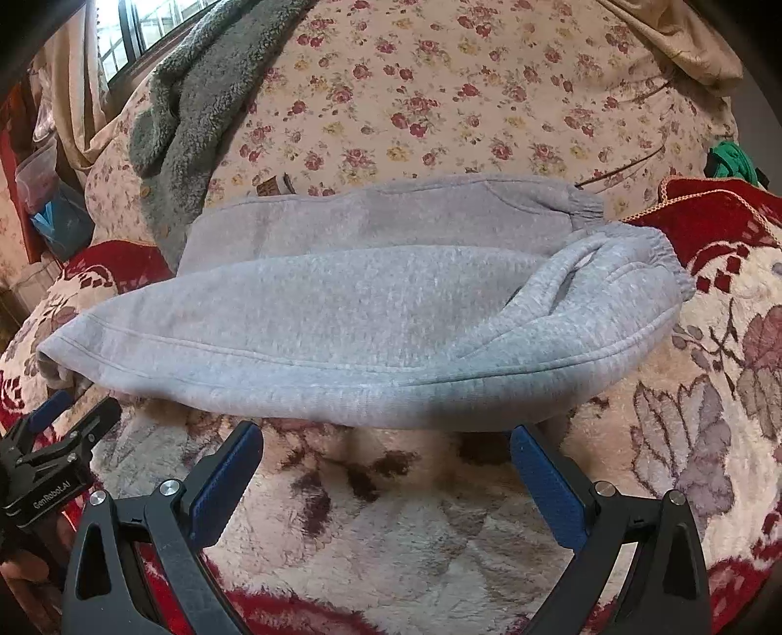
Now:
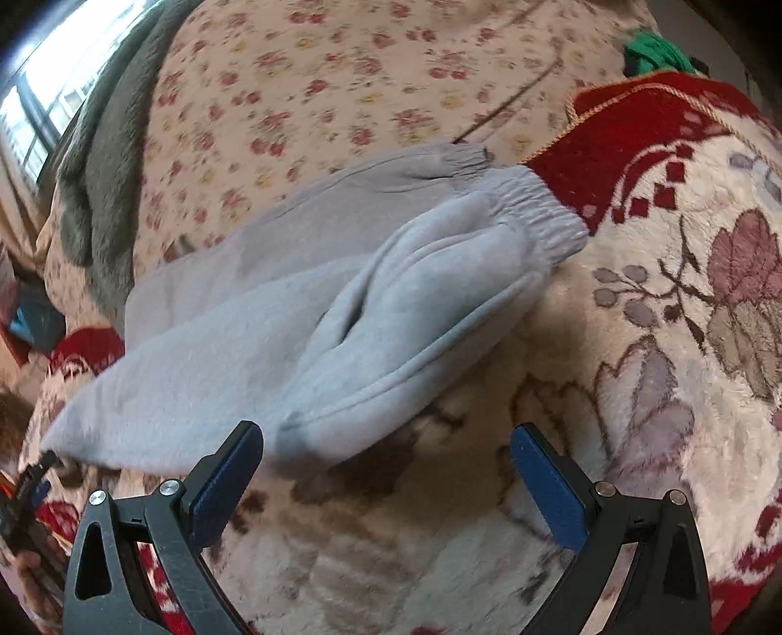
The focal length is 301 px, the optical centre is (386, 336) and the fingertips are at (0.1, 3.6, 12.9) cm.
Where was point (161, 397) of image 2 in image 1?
[244, 328]
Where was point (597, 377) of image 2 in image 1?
[679, 394]
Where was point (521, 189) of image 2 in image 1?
[661, 246]
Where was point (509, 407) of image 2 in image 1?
[632, 401]
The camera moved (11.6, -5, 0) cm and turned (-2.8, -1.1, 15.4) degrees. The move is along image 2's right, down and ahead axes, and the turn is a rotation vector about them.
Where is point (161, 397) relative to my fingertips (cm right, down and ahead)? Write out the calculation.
Match in image 1: (244, 328)
Lens distortion: too large to triangulate
Depth by eye ≈ 24.1 cm
Right of the camera ≈ -23.2 cm
Down from the camera ≈ 6.2 cm
Offset = (right, down, depth) − fingertips = (-23.2, 6.2, 24.1) − (0.1, 3.6, 12.9) = (-23.3, 2.6, 11.2) cm
Would closing now pinch that exact spot? no
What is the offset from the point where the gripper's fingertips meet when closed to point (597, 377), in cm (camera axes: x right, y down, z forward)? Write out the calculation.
Match in image 1: (679, 394)
Lens distortion: too large to triangulate
Depth by eye ≈ 14.5 cm
Right of the camera ≈ 12.6 cm
Down from the camera ≈ 2.4 cm
Offset = (right, down, depth) − fingertips = (12.6, 2.4, 14.5) − (0.1, 3.6, 12.9) = (12.5, -1.2, 1.6) cm
Would closing now pinch that exact spot? no
